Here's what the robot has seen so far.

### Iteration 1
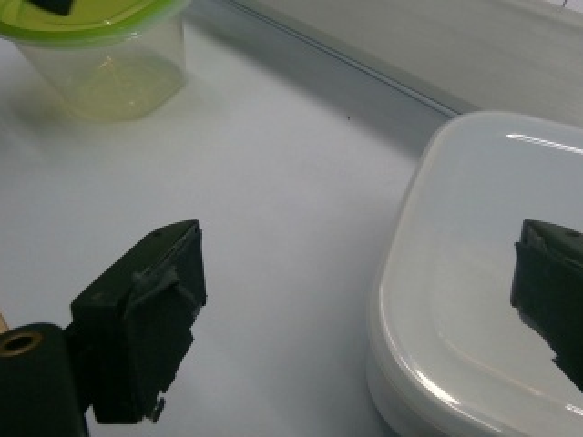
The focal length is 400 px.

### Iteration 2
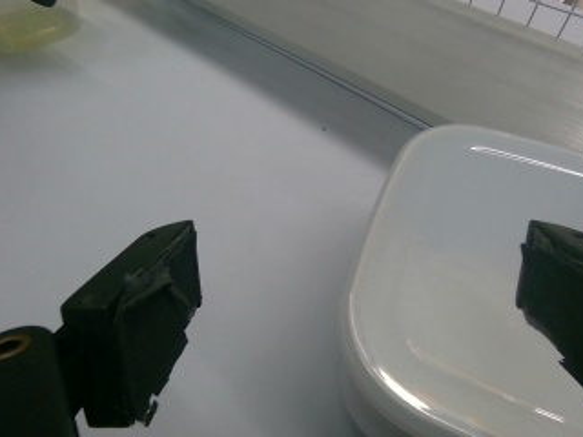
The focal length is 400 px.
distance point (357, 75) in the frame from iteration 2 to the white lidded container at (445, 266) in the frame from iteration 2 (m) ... 0.142
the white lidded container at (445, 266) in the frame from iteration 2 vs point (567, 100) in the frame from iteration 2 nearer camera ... white lidded container at (445, 266) in the frame from iteration 2
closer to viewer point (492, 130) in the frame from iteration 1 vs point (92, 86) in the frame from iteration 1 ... point (492, 130) in the frame from iteration 1
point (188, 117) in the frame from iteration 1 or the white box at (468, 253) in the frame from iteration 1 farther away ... point (188, 117) in the frame from iteration 1
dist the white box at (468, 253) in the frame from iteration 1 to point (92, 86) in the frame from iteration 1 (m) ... 0.222
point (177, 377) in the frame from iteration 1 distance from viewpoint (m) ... 0.157
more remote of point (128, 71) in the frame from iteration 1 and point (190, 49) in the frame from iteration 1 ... point (190, 49) in the frame from iteration 1
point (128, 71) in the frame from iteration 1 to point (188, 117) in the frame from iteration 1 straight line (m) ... 0.040
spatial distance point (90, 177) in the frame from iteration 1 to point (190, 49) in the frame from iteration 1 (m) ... 0.129
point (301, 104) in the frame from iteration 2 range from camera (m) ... 0.263
